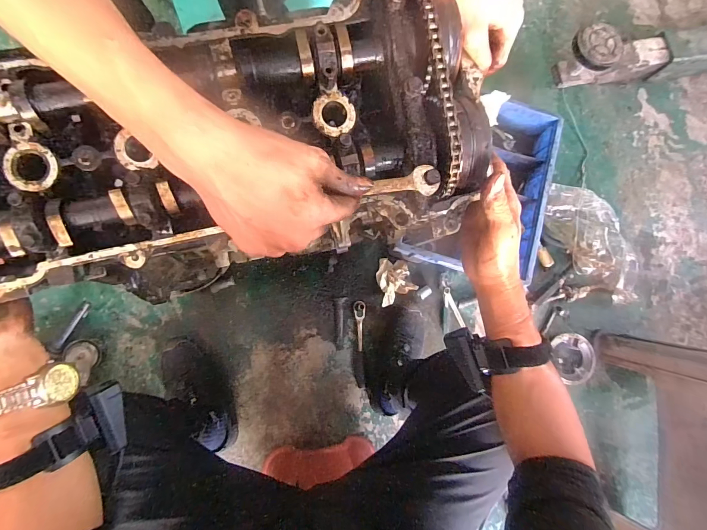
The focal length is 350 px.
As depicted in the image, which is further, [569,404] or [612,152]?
[612,152]

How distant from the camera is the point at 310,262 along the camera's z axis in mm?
831

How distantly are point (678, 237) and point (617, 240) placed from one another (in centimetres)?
27.5

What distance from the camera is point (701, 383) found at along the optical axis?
658mm

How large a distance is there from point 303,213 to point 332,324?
61.4 centimetres

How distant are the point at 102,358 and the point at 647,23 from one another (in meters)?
1.717

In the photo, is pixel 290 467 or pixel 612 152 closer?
pixel 290 467

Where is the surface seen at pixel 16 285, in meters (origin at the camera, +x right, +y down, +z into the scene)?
(-0.291, 0.018, 0.304)

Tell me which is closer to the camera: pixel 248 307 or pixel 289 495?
pixel 289 495

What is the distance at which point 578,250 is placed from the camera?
0.862 meters

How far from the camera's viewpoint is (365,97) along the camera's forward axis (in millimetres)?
329

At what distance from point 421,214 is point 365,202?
57 mm

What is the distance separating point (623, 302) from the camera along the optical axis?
86.8cm

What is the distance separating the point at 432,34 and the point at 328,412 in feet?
2.398

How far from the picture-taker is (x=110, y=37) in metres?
0.189

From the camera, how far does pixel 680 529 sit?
0.661 meters

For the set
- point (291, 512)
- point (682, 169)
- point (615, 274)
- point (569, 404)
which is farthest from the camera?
point (682, 169)

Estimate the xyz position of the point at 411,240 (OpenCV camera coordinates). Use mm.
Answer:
(140, -59, 859)

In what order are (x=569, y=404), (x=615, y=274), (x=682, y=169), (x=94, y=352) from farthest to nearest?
(x=682, y=169)
(x=615, y=274)
(x=94, y=352)
(x=569, y=404)

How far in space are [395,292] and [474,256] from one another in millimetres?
466

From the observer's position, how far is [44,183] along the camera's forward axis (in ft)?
0.981

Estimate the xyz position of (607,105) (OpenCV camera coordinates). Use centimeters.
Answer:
(74.5, -46.9, 103.3)

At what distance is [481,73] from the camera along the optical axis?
343 mm
